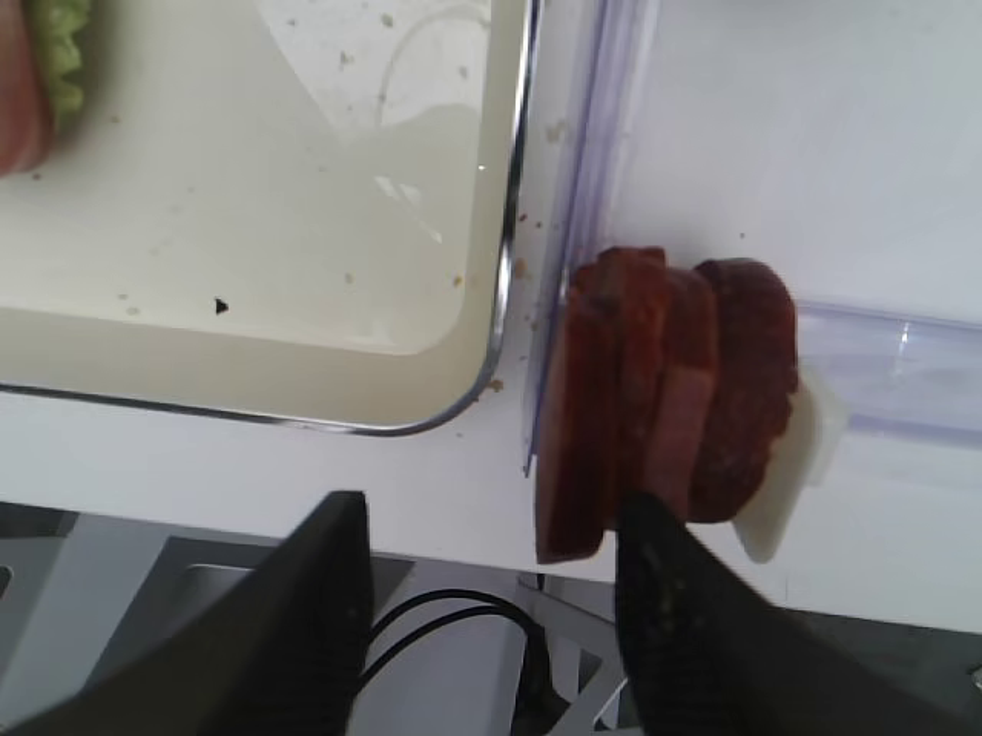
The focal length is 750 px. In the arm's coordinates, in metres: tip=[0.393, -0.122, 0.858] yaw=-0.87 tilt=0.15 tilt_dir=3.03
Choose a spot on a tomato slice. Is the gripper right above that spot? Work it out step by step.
Tomato slice: at (25, 114)
Going straight down, the gripper lands at: (529, 315)
Error right in the picture ≈ -0.105 m
Error up in the picture ≈ 0.054 m
Picture right, in the arm's axes = (cos(yaw), sin(yaw)) = (cos(-0.87), sin(-0.87)) = (0.645, -0.764)
Picture up, in the arm's axes = (-sin(yaw), cos(yaw)) = (0.764, 0.645)
Move = error right × picture right + error up × picture up = -0.105 × (0.645, -0.764) + 0.054 × (0.764, 0.645) = (-0.026, 0.115) m
Goal = tip + move = (0.393, -0.122) + (-0.026, 0.115) = (0.367, -0.007) m
Length of the move = √((-0.026)² + 0.115²) = 0.118 m
Lined up (within 0.02 m)? 0.118 ≥ 0.02, so no
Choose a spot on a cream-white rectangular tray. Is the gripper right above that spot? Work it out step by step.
Cream-white rectangular tray: at (264, 233)
Going straight down, the gripper lands at: (529, 315)
Error right in the picture ≈ -0.068 m
Error up in the picture ≈ 0.021 m
Picture right, in the arm's axes = (cos(yaw), sin(yaw)) = (cos(-0.87), sin(-0.87)) = (0.645, -0.764)
Picture up, in the arm's axes = (-sin(yaw), cos(yaw)) = (0.764, 0.645)
Move = error right × picture right + error up × picture up = -0.068 × (0.645, -0.764) + 0.021 × (0.764, 0.645) = (-0.028, 0.065) m
Goal = tip + move = (0.393, -0.122) + (-0.028, 0.065) = (0.365, -0.057) m
Length of the move = √((-0.028)² + 0.065²) = 0.071 m
Lined up (within 0.02 m)? 0.071 ≥ 0.02, so no
